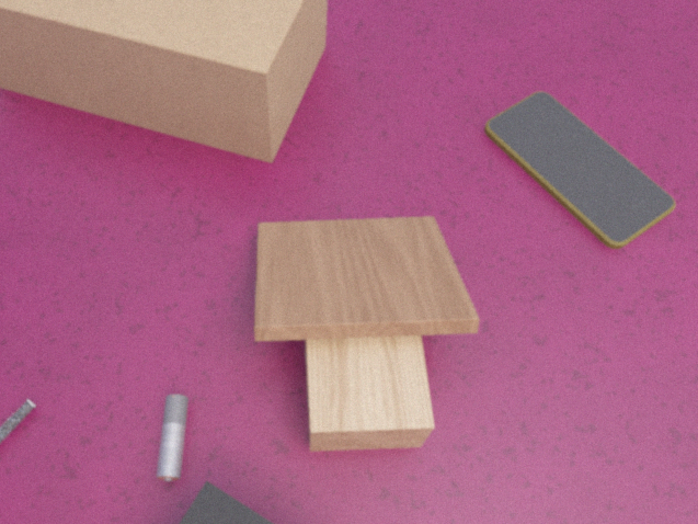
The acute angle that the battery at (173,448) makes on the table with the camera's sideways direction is 89 deg.
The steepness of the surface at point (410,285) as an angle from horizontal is 29 deg.
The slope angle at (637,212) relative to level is 0 deg.
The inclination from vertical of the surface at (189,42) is 90 deg.
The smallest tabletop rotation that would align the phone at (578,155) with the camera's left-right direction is 53 deg.
